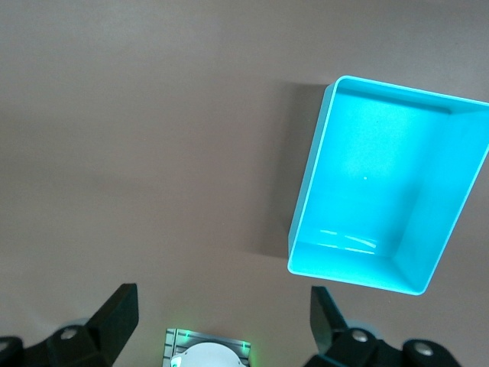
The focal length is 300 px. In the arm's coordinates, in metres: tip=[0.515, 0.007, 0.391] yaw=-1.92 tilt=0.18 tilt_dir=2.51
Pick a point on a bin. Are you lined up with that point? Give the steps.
Bin: at (306, 199)
Spot straight below the gripper: (248, 155)
Offset right in the image ≈ 0.092 m
Offset up in the image ≈ -0.052 m
Image right, in the arm's axes = (cos(yaw), sin(yaw)) = (cos(-1.92), sin(-1.92)) = (-0.342, -0.940)
Image up, in the arm's axes = (-sin(yaw), cos(yaw)) = (0.940, -0.342)
Move = offset right × image right + offset up × image up = 0.092 × (-0.342, -0.940) + (-0.052) × (0.940, -0.342) = (-0.080, -0.069) m
Target = tip + move = (0.515, 0.007) + (-0.080, -0.069) = (0.435, -0.062) m
Distance to move = √((-0.080)² + (-0.069)²) = 0.106 m
Lined up (within 0.02 m)? 0.106 ≥ 0.02, so no
